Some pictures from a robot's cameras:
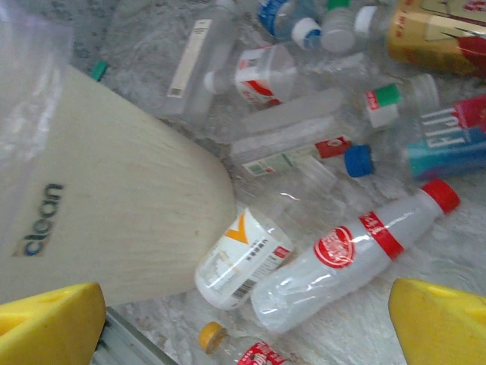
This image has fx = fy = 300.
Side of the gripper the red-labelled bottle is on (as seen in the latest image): right
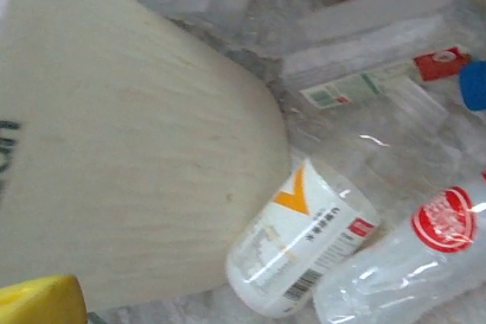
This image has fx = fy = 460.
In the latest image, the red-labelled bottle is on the right.
